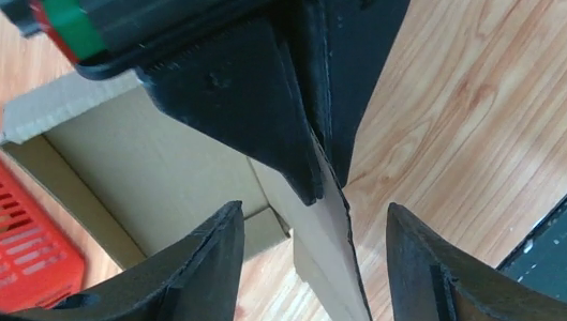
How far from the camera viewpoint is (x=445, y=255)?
9.8 cm

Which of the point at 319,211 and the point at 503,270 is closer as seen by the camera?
the point at 319,211

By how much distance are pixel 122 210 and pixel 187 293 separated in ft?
0.523

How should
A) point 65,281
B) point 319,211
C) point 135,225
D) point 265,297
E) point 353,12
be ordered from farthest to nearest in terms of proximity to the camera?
1. point 65,281
2. point 265,297
3. point 135,225
4. point 319,211
5. point 353,12

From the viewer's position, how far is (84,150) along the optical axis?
0.665ft

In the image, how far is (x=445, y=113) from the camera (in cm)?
22.8

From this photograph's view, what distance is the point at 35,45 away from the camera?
1.483 feet

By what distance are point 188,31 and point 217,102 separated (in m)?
0.017

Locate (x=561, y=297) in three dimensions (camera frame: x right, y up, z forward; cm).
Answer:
(13.5, -6.7, 21.4)

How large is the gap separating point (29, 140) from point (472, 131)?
0.195 metres

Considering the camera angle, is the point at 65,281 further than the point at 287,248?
Yes

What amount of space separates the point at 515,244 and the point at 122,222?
0.640ft

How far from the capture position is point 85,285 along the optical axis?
0.525m

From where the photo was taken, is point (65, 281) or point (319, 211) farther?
point (65, 281)

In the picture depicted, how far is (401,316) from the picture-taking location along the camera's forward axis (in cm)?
11.6

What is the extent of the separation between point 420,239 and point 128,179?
0.500 feet

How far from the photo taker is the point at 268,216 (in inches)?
10.27

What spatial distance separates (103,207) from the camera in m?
0.225

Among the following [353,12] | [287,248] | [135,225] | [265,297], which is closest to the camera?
[353,12]

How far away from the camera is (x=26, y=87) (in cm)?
48.6

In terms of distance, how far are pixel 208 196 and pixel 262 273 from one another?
0.124 m

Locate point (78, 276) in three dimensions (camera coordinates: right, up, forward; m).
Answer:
(-0.210, -0.120, 0.494)

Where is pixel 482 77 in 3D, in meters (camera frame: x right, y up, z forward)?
(0.094, 0.039, 0.212)
